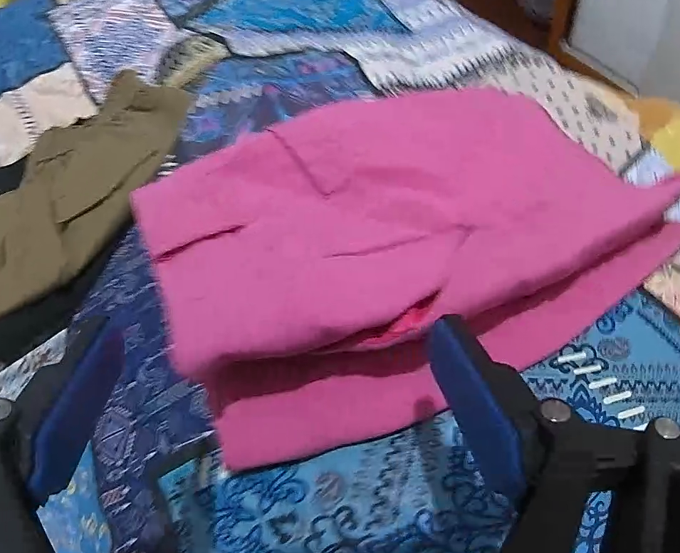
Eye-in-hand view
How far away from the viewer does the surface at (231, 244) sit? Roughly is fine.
22 centimeters.

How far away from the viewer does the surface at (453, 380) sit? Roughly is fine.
10 centimeters.

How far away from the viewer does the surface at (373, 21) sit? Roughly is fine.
50 centimeters.

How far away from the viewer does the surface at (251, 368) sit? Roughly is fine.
19 centimeters.

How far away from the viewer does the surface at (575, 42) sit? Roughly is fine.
124 centimeters.

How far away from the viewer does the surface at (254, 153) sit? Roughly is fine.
26 centimeters.

